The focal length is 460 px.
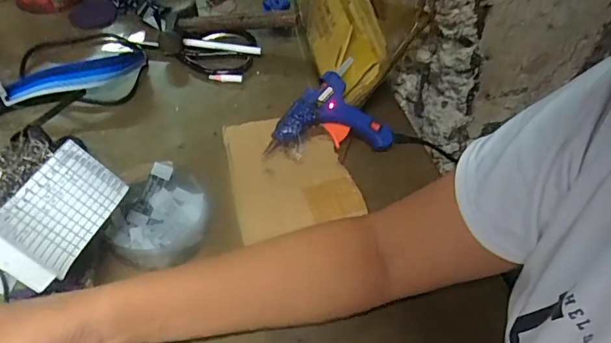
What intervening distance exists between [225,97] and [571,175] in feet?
1.44

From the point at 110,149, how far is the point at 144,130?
0.05m

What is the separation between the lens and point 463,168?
0.30m

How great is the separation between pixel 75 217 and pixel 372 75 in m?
0.34

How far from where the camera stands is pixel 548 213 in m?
0.25

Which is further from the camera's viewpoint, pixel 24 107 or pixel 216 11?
pixel 216 11

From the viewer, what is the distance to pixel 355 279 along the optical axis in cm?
34.6

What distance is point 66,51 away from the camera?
65.7cm

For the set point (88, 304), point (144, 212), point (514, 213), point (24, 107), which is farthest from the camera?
point (24, 107)

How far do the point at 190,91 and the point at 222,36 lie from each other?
0.347ft

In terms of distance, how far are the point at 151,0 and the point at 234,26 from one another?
0.561ft

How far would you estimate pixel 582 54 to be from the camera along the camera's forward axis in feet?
1.75

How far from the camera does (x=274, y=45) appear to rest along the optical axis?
25.54 inches

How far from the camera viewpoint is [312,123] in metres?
0.49

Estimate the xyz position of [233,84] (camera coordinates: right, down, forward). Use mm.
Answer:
(-94, -114, 595)

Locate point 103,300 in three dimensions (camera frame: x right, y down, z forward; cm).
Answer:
(-13.2, 8.4, 29.9)

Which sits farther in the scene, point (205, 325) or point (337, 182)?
point (337, 182)

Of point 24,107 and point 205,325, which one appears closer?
point 205,325

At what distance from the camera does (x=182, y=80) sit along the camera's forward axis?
23.68 inches

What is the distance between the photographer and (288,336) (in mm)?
381

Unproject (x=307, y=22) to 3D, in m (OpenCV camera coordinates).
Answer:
(0.003, -0.210, 0.644)

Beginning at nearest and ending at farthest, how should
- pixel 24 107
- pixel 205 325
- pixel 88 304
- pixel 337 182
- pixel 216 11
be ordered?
1. pixel 88 304
2. pixel 205 325
3. pixel 337 182
4. pixel 24 107
5. pixel 216 11

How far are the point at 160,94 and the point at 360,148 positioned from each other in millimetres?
272
